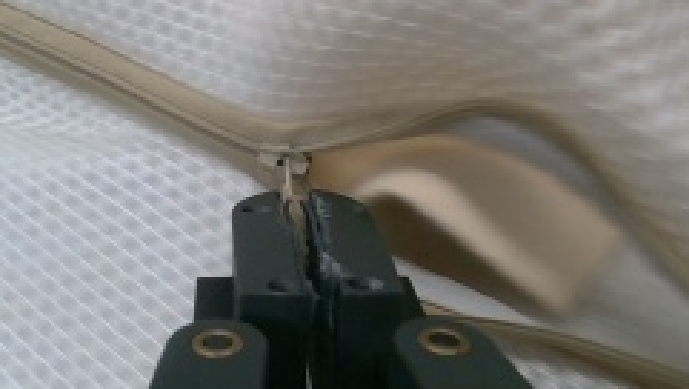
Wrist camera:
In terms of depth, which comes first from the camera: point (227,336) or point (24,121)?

point (227,336)

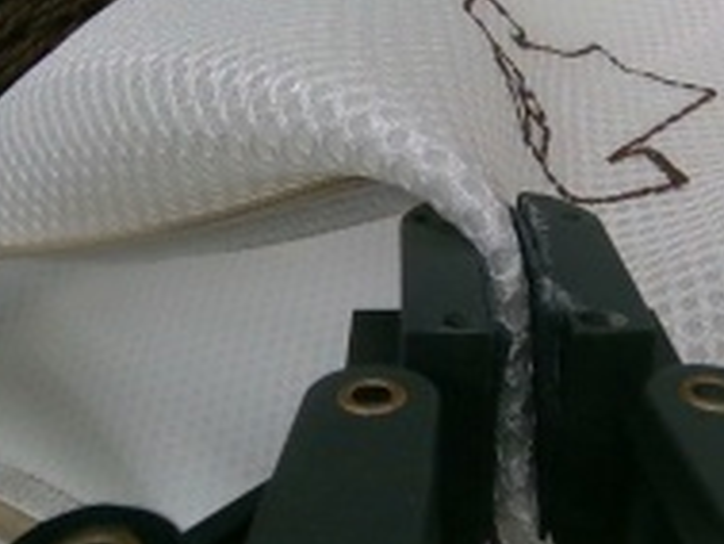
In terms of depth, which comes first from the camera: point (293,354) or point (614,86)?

point (293,354)

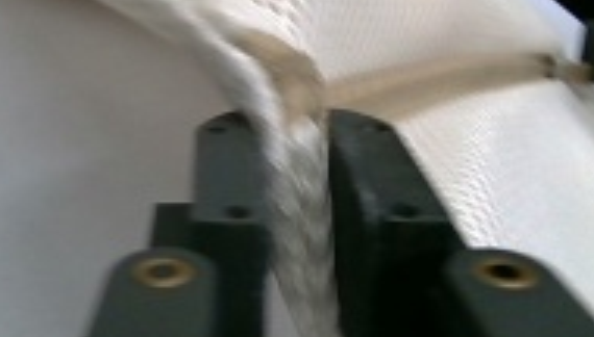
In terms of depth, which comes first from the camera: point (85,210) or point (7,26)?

point (85,210)

